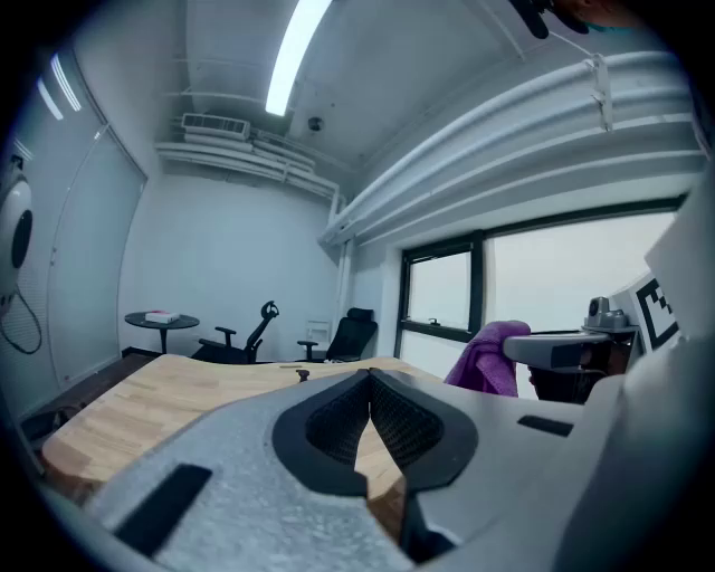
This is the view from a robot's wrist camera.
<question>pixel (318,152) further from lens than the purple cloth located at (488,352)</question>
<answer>Yes.</answer>
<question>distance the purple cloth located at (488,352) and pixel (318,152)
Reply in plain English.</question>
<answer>They're about 8.9 feet apart.</answer>
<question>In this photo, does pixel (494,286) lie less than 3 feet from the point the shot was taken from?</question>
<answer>No.</answer>
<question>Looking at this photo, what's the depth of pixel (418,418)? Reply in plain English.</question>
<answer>Roughly 0.2 feet.</answer>
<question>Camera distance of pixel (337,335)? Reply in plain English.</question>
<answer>That's 6.2 feet.</answer>
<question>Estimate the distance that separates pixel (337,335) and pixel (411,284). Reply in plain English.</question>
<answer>Close to 3.4 feet.</answer>
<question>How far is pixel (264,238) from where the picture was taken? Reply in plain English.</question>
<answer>Around 6.9 feet.</answer>
